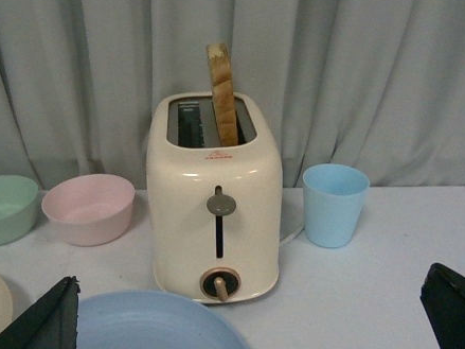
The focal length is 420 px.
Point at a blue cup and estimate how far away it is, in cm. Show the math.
Location: (337, 219)
Opposite edges: (336, 164), (336, 247)
Apparent size = 247 - 164 = 83 px
Actual size ≈ 10.1 cm
Depth = focal length · actual size / apparent size = 420 · 10.1 / 83 = 51.1 cm
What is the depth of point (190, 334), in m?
0.396
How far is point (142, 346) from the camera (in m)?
0.390
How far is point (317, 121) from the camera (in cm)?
54.8
